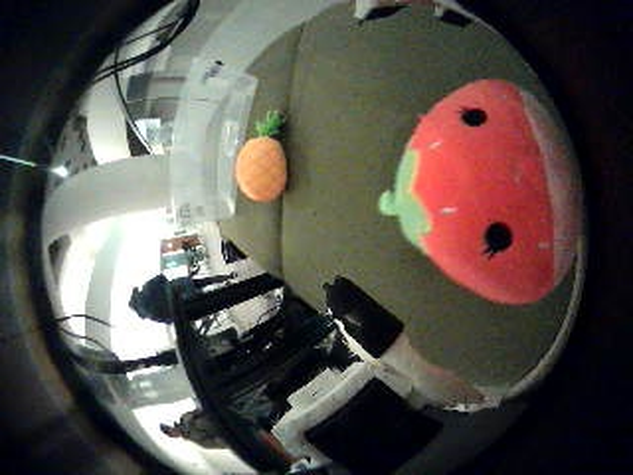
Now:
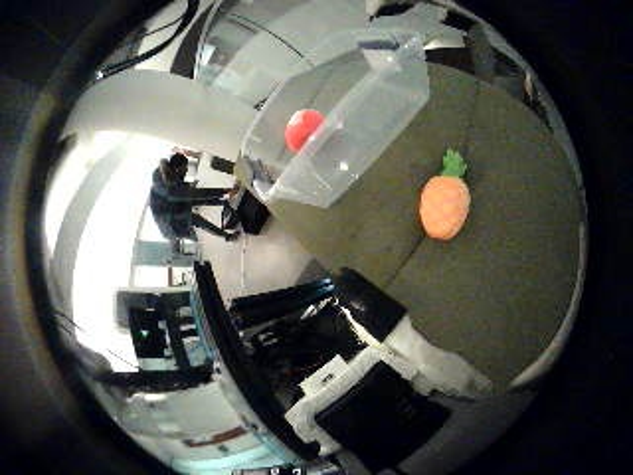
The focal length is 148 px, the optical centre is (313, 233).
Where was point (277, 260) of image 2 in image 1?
hidden
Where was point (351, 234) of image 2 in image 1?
[250, 227]
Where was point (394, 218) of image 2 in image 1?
hidden
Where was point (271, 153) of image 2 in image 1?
[198, 192]
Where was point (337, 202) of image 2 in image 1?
[239, 207]
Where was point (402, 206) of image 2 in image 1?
hidden
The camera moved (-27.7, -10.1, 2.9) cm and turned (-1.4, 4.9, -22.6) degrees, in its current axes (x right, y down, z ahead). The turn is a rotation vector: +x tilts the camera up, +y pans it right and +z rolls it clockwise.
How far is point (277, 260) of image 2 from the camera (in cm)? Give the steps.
Match in image 1: hidden, so can't triangulate
Depth by eye ≈ 123.7 cm
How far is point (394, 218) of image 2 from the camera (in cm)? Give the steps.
Match in image 1: hidden, so can't triangulate
Depth by eye ≈ 28.7 cm
